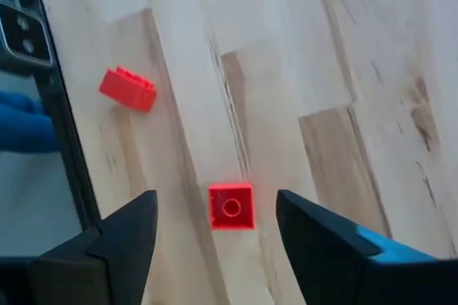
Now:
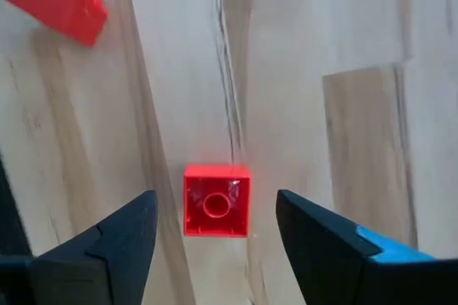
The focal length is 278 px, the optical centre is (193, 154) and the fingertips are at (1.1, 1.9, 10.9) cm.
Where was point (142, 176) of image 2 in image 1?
[182, 193]
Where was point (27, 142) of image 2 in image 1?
[108, 175]
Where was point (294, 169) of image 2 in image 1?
[286, 180]
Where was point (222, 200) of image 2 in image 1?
[235, 204]
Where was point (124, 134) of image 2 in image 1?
[169, 165]
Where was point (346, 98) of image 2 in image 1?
[316, 130]
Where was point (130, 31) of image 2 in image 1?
[171, 100]
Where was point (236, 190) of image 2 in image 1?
[244, 196]
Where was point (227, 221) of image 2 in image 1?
[239, 218]
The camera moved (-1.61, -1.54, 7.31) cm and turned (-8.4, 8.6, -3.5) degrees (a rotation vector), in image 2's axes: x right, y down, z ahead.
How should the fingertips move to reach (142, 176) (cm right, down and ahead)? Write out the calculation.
In image 1: (182, 193)
Lens distortion: small
Corrected for the turn = (182, 193) rotated by (8.4, -8.6, 3.5) degrees = (139, 150)
Shift in y = 150 - 176 = -26 px
Pixels from centre = 150 - 154 = -4 px
Depth = (focal length * move down - pixels from centre * move ahead) / shift = (278 * (-1.54) - (-4) * 7.31) / (-26) = (-428.12 - (-29.24)) / (-26) = -398.88 / (-26) = 15.3 cm
Right of the camera = (x - centre x) * depth / focal length = (142 - 193) * 15.3 / 278 = -2.8 cm
Down from the camera = (y - centre y) * depth / focal length = (176 - 154) * 15.3 / 278 = 1.2 cm
Offset = (right, down, depth) - fingertips = (-2.8, 1.2, 15.3) - (1.1, 1.9, 10.9) = (-3.9, -0.7, 4.4) cm
Between the fingers? no
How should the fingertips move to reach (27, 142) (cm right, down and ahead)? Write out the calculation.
In image 1: (108, 175)
Lens distortion: small
Corrected for the turn = (108, 175) rotated by (8.4, -8.6, 3.5) degrees = (60, 127)
Shift in x = 60 - 27 = 33 px
Pixels from centre = 60 - 193 = -133 px
Depth = (focal length * move right - pixels from centre * move ahead) / shift = (278 * (-1.61) - (-133) * 7.31) / 33 = (-447.58 - (-972.23)) / 33 = 524.65 / 33 = 15.9 cm
Right of the camera = (x - centre x) * depth / focal length = (27 - 193) * 15.9 / 278 = -9.5 cm
Down from the camera = (y - centre y) * depth / focal length = (142 - 154) * 15.9 / 278 = -0.7 cm
Offset = (right, down, depth) - fingertips = (-9.5, -0.7, 15.9) - (1.1, 1.9, 10.9) = (-10.6, -2.6, 5.0) cm
Between the fingers? no
